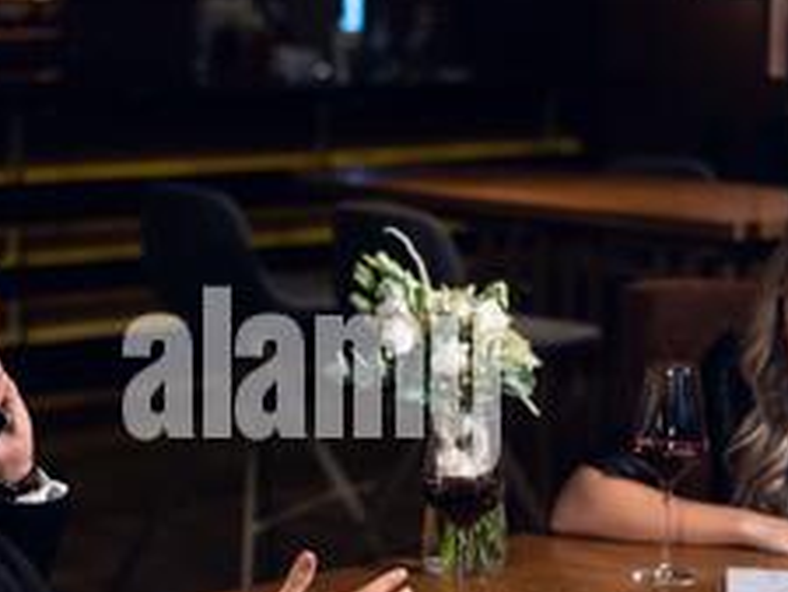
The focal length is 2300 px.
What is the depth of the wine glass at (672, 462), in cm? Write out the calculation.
Edge pixels: (669, 360), (667, 586)
Physical span ~ 25.0 cm
Apparent span = sqrt((669 - 667)**2 + (586 - 360)**2) = 226 px
Depth = focal length * physical span / apparent span = 2300 * 25.0 / 226 = 254.4 cm
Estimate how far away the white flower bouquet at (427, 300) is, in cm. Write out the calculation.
Edge pixels: (353, 270), (540, 366)
Physical span ~ 22.5 cm
Apparent span = sqrt((540 - 353)**2 + (366 - 270)**2) = 210 px
Depth = focal length * physical span / apparent span = 2300 * 22.5 / 210 = 246.4 cm
